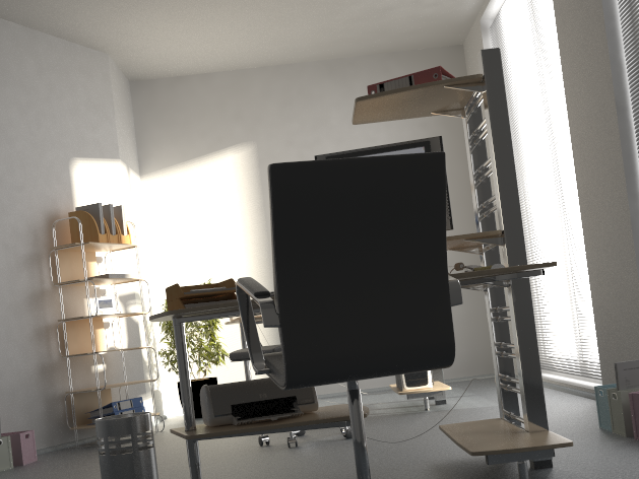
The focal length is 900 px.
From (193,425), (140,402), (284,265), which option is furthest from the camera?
(140,402)

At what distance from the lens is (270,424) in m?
3.25

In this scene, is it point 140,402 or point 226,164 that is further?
point 226,164

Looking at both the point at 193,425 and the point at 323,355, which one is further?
the point at 193,425

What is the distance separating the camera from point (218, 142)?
8.09 meters

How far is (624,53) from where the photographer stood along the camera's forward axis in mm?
4478

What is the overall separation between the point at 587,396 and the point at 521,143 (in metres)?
2.21

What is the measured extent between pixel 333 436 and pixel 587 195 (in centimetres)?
196

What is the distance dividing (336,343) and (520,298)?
3.67 feet

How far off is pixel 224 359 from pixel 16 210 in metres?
2.14

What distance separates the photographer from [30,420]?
598cm

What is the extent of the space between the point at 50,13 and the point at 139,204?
1.97 meters

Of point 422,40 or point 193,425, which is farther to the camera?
point 422,40

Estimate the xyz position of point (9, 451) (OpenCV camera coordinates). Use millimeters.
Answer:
(-1843, 1260, 5333)

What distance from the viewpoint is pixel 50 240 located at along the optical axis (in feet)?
21.1

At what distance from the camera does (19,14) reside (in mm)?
6333

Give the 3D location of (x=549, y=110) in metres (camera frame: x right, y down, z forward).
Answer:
(1.50, -0.84, 5.91)

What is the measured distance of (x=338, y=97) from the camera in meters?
8.14

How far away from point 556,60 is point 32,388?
402cm

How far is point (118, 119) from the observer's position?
7422 mm

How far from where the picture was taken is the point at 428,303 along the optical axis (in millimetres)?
2483

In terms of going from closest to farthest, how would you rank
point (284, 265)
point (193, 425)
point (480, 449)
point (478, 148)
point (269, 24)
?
point (284, 265) → point (480, 449) → point (193, 425) → point (478, 148) → point (269, 24)

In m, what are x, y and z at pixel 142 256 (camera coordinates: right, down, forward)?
(-1.50, 0.15, 7.69)
